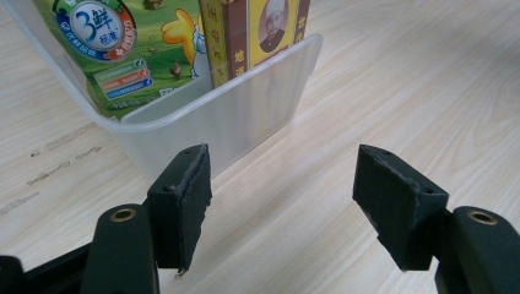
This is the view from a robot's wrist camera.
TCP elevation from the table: 0.08 m
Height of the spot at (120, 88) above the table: 0.04 m
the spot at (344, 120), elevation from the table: 0.00 m
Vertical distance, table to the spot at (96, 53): 0.07 m
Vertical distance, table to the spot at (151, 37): 0.08 m
